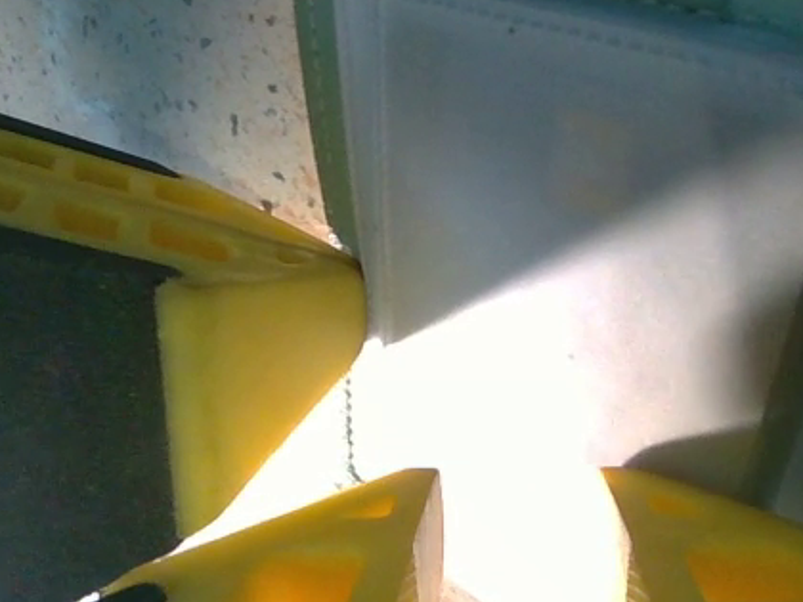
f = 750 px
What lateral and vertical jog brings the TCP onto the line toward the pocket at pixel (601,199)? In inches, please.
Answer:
The sideways and vertical offset from the gripper's axis to the pocket at pixel (601,199) is 0.3in to the right and 1.6in up.
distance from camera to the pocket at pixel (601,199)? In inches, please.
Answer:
Looking through the camera, the pocket at pixel (601,199) is about 3.1in away.
